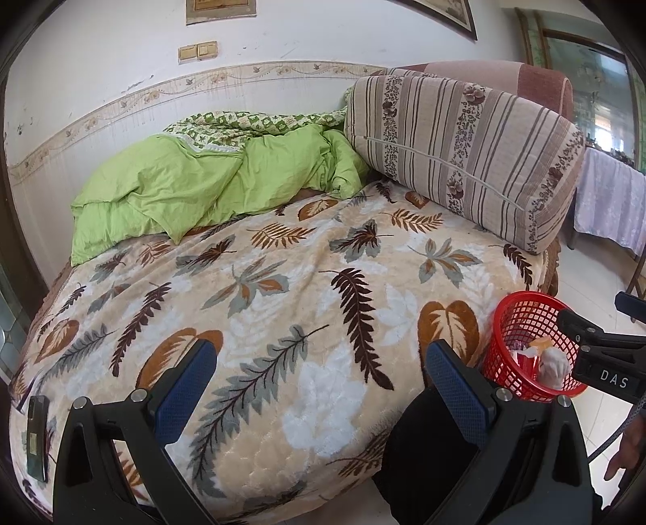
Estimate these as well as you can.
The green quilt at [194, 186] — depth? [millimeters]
629 mm
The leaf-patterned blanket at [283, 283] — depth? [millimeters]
424 mm
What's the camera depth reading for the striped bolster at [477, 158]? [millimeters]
453 mm
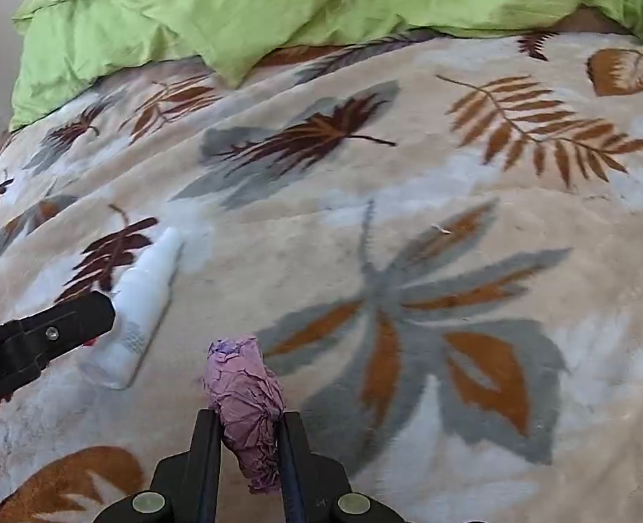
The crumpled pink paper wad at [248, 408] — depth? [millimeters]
109 mm
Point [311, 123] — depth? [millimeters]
306 mm
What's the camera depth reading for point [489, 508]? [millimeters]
116 mm
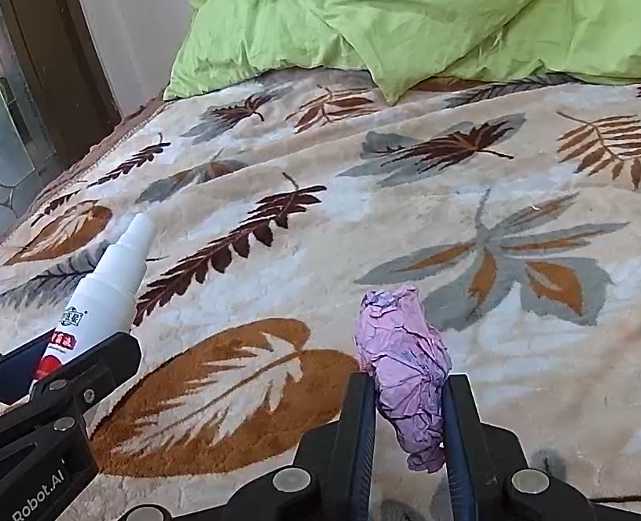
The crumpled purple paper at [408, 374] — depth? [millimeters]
109 mm
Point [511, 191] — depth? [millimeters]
347 mm
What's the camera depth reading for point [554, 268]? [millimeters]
272 mm
